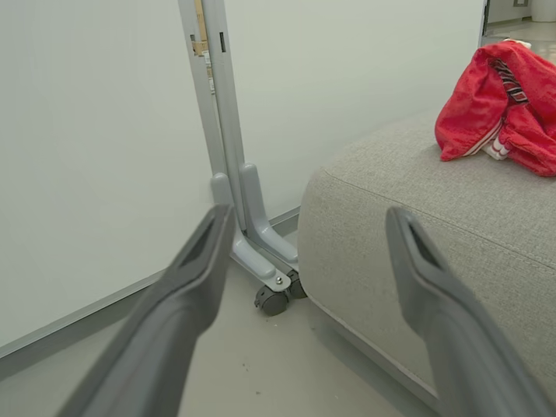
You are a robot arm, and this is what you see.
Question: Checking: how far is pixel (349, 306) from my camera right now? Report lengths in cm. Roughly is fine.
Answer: About 55 centimetres.

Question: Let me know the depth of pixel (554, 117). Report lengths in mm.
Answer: Close to 407 millimetres.

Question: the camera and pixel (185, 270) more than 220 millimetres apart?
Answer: no

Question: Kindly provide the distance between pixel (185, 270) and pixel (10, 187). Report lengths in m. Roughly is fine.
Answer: ~0.67 metres

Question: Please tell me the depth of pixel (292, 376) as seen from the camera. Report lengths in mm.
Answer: I'd estimate 651 millimetres.

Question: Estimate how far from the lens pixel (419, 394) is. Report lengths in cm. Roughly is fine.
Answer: 51 centimetres from the camera.

